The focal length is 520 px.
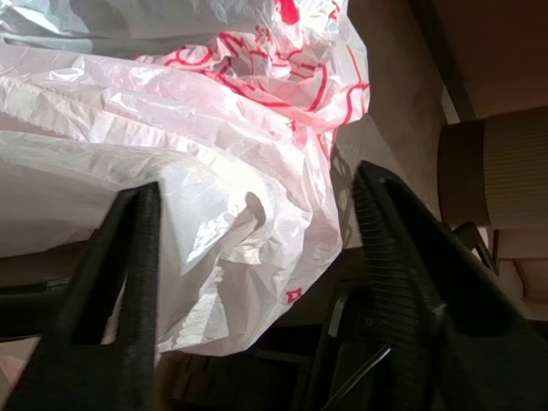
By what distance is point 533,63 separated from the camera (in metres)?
1.122

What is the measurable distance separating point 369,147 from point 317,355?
559 millimetres

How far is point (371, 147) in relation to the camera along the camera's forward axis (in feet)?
3.016

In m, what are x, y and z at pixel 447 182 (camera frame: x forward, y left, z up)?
(1.150, -0.356, 0.049)

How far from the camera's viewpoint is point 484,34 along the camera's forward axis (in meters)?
1.097

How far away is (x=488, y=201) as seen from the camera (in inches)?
44.01

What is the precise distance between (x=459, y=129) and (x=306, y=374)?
2.892 ft

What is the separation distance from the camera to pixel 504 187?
1094mm

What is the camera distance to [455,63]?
1176 mm

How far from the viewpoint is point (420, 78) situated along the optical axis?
1.105 m

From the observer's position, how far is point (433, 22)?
110.2 centimetres

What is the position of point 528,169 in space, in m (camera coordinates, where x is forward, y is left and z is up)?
(1.069, -0.481, 0.069)

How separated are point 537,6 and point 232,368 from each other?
0.907 m

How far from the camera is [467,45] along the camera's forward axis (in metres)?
1.129

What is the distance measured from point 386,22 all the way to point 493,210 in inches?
17.27

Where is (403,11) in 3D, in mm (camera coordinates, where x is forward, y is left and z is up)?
(1054, -246, 376)
